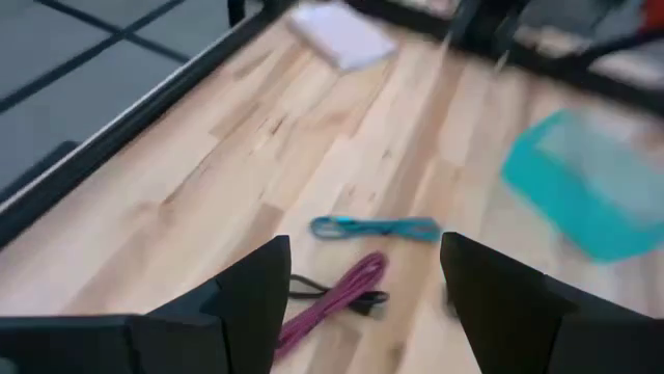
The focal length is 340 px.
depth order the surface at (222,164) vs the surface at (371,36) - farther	The surface at (371,36)
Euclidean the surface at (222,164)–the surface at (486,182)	35.4 cm
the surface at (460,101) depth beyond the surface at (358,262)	20.7 cm
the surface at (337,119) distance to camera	49.8 cm
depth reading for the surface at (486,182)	46.2 cm
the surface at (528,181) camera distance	43.6 cm
